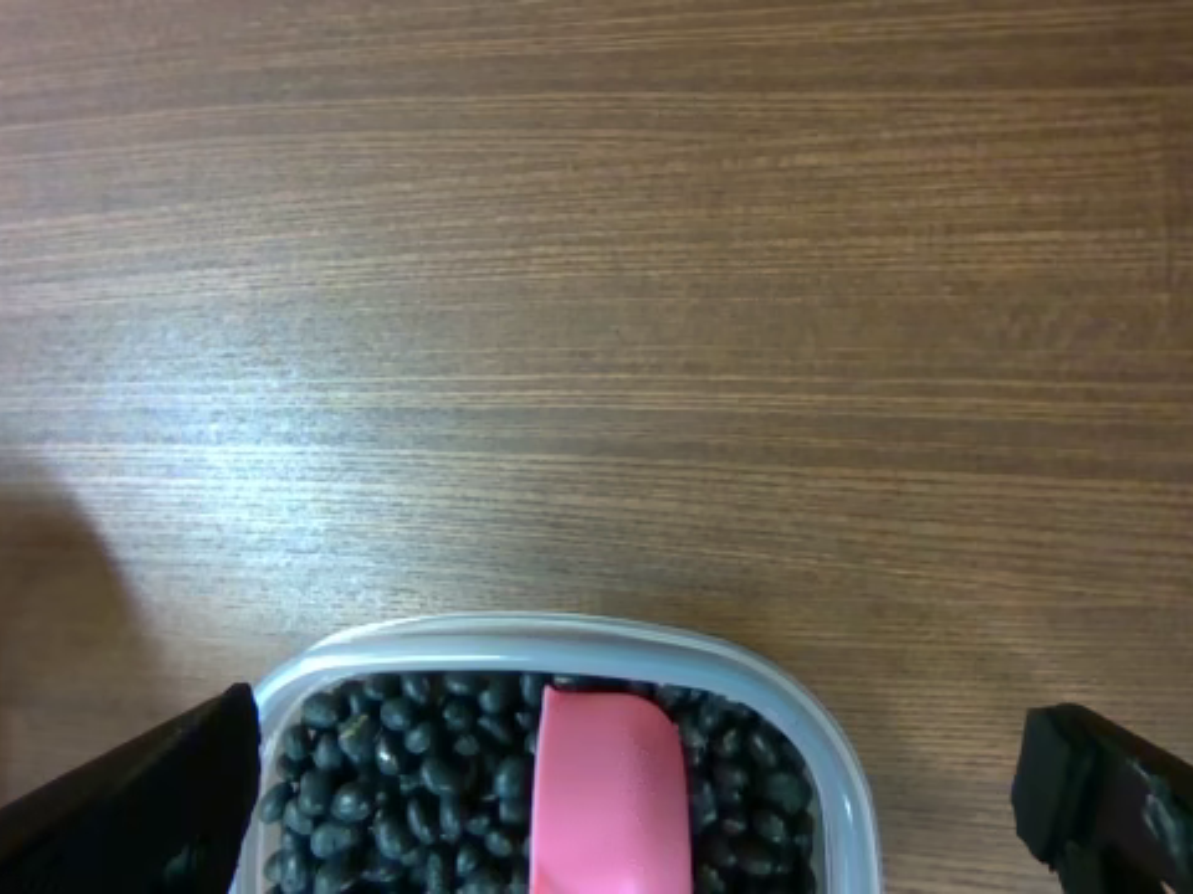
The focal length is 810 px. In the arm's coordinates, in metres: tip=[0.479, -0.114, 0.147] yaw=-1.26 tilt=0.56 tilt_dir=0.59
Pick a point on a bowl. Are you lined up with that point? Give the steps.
Bowl: at (490, 641)
Where the gripper would land: (719, 642)
Offset right in the image: about -0.055 m
Offset up in the image: about -0.002 m
Image right, in the arm's axes = (cos(yaw), sin(yaw)) = (cos(-1.26), sin(-1.26)) = (0.306, -0.952)
Image up, in the arm's axes = (-sin(yaw), cos(yaw)) = (0.952, 0.306)
Move = offset right * image right + offset up * image up = -0.055 * (0.306, -0.952) + (-0.002) * (0.952, 0.306) = (-0.019, 0.052) m
Goal = tip + move = (0.479, -0.114) + (-0.019, 0.052) = (0.460, -0.062) m
Length of the move = sqrt((-0.019)^2 + 0.052^2) = 0.055 m
Lined up (within 0.02 m)? 0.055 >= 0.02, so no
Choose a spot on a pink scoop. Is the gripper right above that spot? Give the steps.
Pink scoop: at (612, 835)
Where the gripper would land: (719, 642)
Offset right in the image: about -0.023 m
Offset up in the image: about -0.043 m
Image right, in the arm's axes = (cos(yaw), sin(yaw)) = (cos(-1.26), sin(-1.26)) = (0.306, -0.952)
Image up, in the arm's axes = (-sin(yaw), cos(yaw)) = (0.952, 0.306)
Move = offset right * image right + offset up * image up = -0.023 * (0.306, -0.952) + (-0.043) * (0.952, 0.306) = (-0.048, 0.009) m
Goal = tip + move = (0.479, -0.114) + (-0.048, 0.009) = (0.431, -0.105) m
Length of the move = sqrt((-0.048)^2 + 0.009^2) = 0.049 m
Lined up (within 0.02 m)? 0.049 >= 0.02, so no
